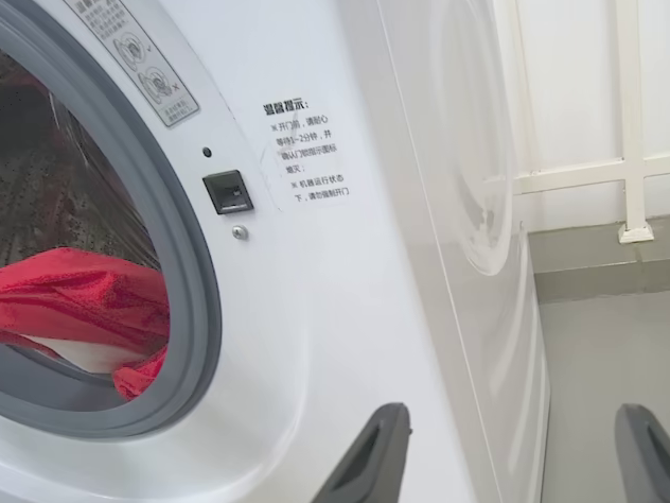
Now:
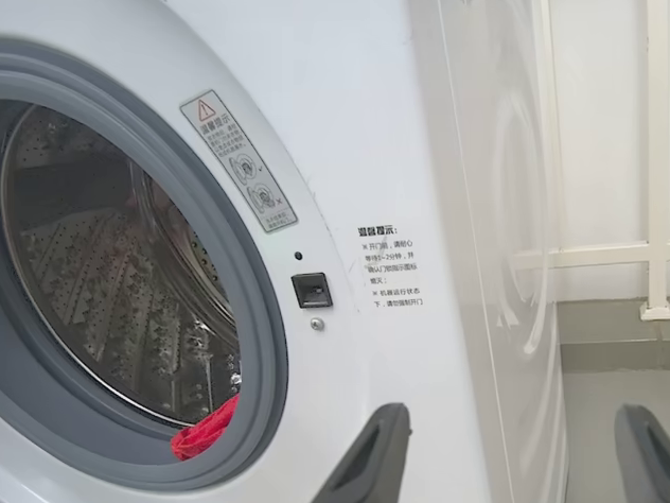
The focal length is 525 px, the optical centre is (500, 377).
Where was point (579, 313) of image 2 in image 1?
[555, 241]
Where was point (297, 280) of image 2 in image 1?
[210, 182]
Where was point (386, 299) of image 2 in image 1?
[307, 191]
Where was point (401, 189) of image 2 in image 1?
[310, 63]
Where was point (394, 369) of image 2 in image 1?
[330, 277]
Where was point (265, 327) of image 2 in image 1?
[185, 243]
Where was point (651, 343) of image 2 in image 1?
[630, 265]
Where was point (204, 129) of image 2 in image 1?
[80, 8]
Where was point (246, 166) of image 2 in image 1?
[133, 47]
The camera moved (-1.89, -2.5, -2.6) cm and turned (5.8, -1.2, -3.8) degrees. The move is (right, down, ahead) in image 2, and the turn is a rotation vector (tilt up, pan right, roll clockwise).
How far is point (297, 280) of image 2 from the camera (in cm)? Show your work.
Match in image 1: (210, 182)
Lens distortion: small
Corrected for the turn = (210, 182) rotated by (-5.8, 1.2, 3.8) degrees = (245, 225)
Disparity in y = 225 - 280 = -55 px
Pixels from centre = 225 - 377 = -152 px
Depth = (focal length · move down - pixels from centre · move ahead) / disparity = (525 · (-2.5) - (-152) · (-2.6)) / (-55) = (-1312.5 - 395.2) / (-55) = -1707.7 / (-55) = 31.0 cm
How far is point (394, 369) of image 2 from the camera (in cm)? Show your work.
Match in image 1: (330, 277)
Lens distortion: small
Corrected for the turn = (330, 277) rotated by (-5.8, 1.2, 3.8) degrees = (350, 321)
Disparity in y = 321 - 369 = -48 px
Pixels from centre = 321 - 377 = -56 px
Depth = (focal length · move down - pixels from centre · move ahead) / disparity = (525 · (-2.5) - (-56) · (-2.6)) / (-48) = (-1312.5 - 145.6) / (-48) = -1458.1 / (-48) = 30.4 cm
